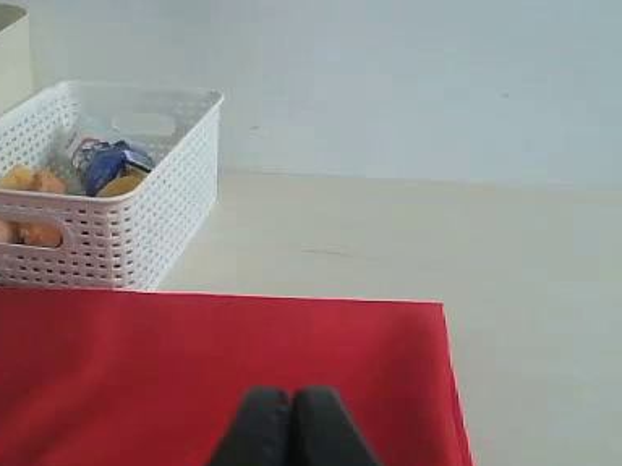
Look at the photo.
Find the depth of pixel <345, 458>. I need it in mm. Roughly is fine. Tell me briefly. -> Looks like 94 mm.
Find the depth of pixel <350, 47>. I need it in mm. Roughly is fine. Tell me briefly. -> Looks like 641 mm.
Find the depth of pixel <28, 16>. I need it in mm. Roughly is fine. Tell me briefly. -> Looks like 669 mm.
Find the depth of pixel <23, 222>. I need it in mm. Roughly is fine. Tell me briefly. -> Looks like 487 mm.
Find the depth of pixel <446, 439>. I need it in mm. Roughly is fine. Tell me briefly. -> Looks like 369 mm.
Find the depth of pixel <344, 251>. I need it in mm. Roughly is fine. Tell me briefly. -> Looks like 583 mm.
